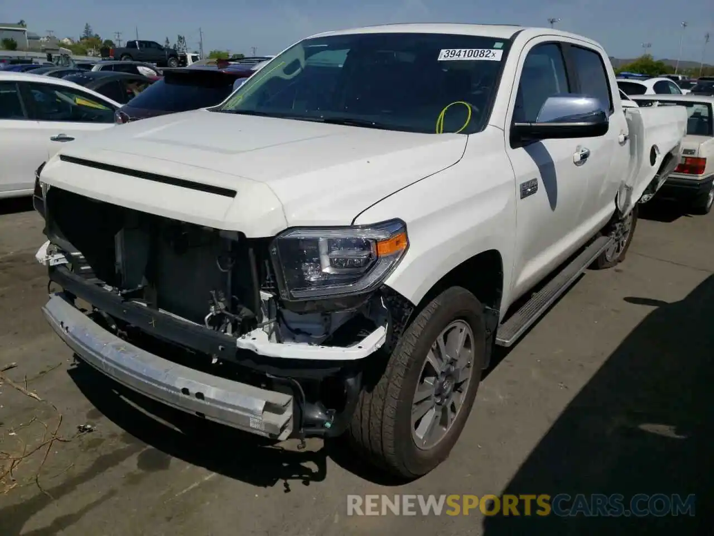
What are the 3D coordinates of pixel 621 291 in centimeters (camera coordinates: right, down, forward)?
(241, 22, 565)

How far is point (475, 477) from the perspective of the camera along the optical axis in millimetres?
3018

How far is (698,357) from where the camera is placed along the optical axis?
14.3 feet

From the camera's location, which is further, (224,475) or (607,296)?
(607,296)

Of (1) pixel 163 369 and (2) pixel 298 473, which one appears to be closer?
(1) pixel 163 369

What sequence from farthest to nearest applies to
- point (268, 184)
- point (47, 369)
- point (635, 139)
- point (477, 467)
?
point (635, 139), point (47, 369), point (477, 467), point (268, 184)

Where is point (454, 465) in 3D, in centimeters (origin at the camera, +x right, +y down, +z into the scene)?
(49, 99, 311)

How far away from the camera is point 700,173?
798cm

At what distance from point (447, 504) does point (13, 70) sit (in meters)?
20.4

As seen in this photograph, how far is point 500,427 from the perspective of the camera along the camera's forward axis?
3.42 metres

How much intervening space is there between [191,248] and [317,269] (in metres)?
0.64

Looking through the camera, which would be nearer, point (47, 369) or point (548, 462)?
point (548, 462)

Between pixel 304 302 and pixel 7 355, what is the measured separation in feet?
8.92

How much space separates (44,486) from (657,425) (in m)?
3.19

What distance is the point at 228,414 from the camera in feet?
7.40

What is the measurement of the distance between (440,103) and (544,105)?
53cm

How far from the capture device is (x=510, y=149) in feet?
10.3

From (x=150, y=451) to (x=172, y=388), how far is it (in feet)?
3.00

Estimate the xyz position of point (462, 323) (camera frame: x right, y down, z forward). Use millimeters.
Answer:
(494, 261, 2918)

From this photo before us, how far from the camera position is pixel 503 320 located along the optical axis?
4043 mm

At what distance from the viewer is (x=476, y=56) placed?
11.0ft

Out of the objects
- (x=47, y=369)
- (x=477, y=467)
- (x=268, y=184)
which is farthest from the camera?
(x=47, y=369)

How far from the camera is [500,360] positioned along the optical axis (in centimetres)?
421
